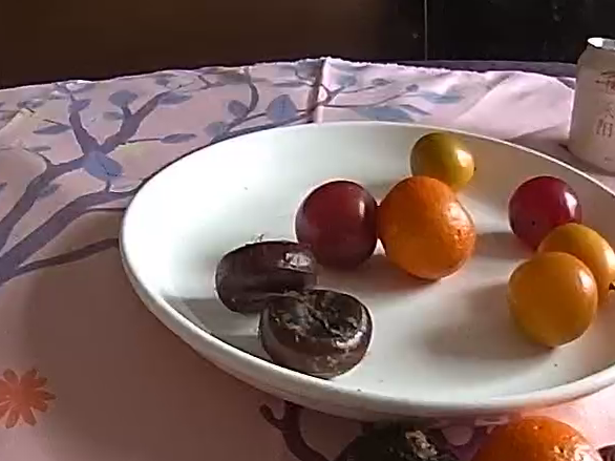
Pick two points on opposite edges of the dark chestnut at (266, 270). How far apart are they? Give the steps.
Physical size ≈ 4.0 cm
Opposite edges: (217, 293), (310, 250)
Apparent size = √((310 - 217)² + (293 - 250)²) = 102 px
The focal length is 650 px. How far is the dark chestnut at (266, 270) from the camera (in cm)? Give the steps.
Depth = focal length · physical size / apparent size = 650 · 4.0 / 102 = 25.5 cm
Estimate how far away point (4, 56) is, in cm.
111.7
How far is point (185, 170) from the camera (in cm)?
34.0
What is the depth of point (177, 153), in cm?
45.2
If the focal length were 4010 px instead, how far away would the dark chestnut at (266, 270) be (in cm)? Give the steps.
Depth = focal length · physical size / apparent size = 4010 · 4.0 / 102 = 157.3 cm
